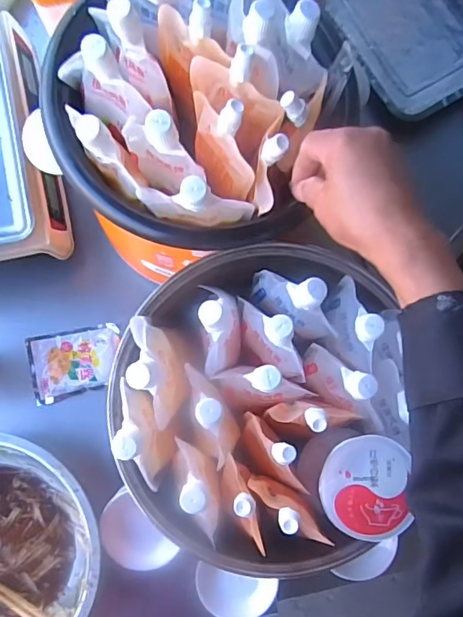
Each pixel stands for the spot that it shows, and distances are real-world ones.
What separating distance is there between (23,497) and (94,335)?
0.217 m

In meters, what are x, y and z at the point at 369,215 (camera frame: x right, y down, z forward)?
(0.097, -0.062, 0.359)

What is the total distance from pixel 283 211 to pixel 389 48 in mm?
450

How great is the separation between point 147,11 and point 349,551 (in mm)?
543

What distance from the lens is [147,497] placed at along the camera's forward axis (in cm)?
44.6

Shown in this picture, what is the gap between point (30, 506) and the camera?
1.966ft

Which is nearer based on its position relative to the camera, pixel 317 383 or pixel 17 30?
pixel 317 383

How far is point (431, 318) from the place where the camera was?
322 mm

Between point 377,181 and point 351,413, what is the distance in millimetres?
227

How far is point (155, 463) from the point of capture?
45.8 cm

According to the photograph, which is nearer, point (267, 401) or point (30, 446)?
point (267, 401)

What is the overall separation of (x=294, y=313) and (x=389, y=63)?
48.5 centimetres

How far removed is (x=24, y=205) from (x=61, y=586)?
0.447m

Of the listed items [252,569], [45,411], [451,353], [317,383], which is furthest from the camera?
[45,411]

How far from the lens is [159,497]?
0.448 meters

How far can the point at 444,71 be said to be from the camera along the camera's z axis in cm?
76.1

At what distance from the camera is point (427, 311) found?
1.066ft

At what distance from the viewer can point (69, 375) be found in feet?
2.100

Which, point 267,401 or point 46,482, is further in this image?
point 46,482

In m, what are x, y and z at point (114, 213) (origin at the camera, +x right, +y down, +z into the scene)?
(-0.107, -0.084, 0.486)

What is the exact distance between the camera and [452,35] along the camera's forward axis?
772 millimetres

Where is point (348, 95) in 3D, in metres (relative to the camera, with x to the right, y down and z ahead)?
(0.113, -0.198, 0.503)

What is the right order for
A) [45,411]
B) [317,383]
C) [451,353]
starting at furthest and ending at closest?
[45,411] > [317,383] > [451,353]
